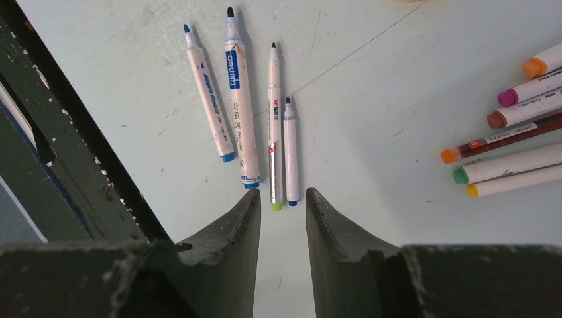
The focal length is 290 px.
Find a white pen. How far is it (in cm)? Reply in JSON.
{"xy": [199, 66], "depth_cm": 22.2}
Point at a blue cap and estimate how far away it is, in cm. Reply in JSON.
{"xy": [228, 157], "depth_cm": 23.7}
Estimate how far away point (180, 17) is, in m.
0.22
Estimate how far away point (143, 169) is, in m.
0.27
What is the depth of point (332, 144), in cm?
22.4
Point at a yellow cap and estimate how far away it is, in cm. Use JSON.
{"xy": [471, 189], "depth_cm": 20.3}
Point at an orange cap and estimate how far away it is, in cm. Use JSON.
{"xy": [535, 67], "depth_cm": 17.6}
